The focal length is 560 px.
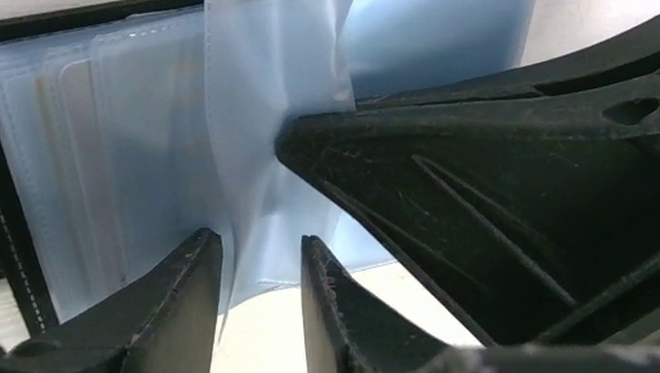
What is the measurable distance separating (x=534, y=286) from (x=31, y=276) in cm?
12.3

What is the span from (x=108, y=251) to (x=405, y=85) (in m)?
0.09

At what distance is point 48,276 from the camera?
136mm

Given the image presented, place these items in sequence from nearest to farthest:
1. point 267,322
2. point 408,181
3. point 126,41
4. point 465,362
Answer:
1. point 465,362
2. point 126,41
3. point 408,181
4. point 267,322

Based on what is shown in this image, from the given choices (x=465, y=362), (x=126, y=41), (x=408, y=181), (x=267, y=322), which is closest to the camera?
(x=465, y=362)

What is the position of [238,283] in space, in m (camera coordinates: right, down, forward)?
(-0.030, 0.032, 0.179)

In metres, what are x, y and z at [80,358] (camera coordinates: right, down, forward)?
(-0.029, 0.020, 0.063)

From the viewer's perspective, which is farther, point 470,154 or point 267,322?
point 267,322

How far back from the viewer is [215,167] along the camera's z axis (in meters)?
0.15

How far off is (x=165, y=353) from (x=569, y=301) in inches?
3.71

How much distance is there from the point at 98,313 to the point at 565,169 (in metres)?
0.10

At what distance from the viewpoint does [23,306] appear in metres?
0.14

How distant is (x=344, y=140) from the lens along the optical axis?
140mm

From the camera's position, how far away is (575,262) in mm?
131

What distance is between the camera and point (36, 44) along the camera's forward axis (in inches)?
4.16

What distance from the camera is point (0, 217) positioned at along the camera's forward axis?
0.12 metres

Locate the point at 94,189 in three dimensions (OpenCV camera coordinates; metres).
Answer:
(-0.057, 0.001, 0.130)

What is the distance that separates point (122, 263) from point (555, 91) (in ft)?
0.38

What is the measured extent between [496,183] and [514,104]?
18 millimetres

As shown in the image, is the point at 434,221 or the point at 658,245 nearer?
the point at 658,245

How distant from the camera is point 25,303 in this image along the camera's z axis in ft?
0.45

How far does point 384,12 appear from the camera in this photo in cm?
14.7

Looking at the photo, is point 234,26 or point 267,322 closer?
point 234,26
